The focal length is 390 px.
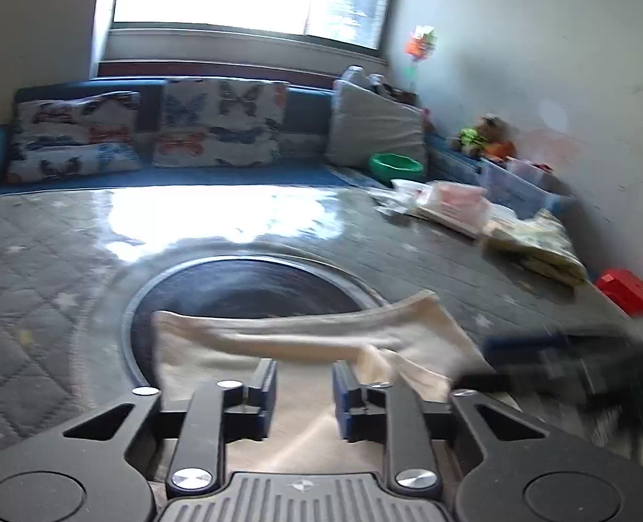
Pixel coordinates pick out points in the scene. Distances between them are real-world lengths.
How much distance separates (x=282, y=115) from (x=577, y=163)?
1518mm

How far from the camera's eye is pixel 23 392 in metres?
0.210

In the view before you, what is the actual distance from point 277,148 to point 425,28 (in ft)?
4.165

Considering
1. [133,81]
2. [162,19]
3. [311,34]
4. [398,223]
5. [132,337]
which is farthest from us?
[311,34]

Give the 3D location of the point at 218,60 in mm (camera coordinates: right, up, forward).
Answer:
(-668, 1345, 2258)

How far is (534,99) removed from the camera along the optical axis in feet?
5.569

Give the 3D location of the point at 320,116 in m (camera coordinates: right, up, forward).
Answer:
(-0.002, 0.791, 2.012)

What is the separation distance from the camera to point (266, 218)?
538mm

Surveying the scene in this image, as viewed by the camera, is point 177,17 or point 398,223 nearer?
point 398,223

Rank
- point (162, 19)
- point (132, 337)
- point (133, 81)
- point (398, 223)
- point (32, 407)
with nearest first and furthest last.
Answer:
point (32, 407), point (132, 337), point (398, 223), point (133, 81), point (162, 19)

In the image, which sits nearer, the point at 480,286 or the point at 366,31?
the point at 480,286

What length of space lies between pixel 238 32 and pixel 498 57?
1701mm

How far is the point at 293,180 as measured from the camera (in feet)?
5.589

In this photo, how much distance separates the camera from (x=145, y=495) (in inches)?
2.01

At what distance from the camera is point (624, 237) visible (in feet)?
4.405

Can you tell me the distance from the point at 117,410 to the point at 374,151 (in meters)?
2.075

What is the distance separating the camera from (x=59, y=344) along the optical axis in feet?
0.857

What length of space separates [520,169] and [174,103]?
1.632 m

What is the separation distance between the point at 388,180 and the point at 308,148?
50.6 centimetres

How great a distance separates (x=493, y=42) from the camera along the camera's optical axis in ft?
6.074

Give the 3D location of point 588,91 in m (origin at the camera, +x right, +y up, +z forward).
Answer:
(1.294, 0.828, 1.400)

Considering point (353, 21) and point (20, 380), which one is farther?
point (353, 21)

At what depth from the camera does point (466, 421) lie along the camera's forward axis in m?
0.082
